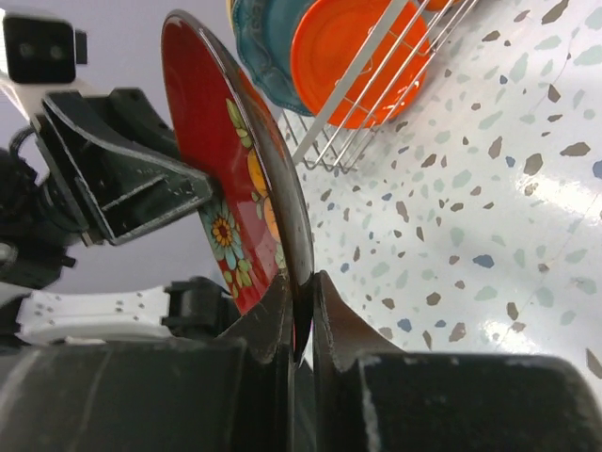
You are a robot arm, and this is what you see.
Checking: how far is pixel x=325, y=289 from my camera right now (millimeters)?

Roughly 115 millimeters.

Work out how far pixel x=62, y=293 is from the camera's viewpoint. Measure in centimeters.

It's roughly 76.2 centimeters from the lens.

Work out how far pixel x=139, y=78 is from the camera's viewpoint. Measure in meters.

Somewhere near 0.652 meters.

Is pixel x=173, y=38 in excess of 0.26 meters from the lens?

Nope.

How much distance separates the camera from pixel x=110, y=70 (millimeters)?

Somewhere near 629 millimeters.

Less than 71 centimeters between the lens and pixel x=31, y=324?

Yep.

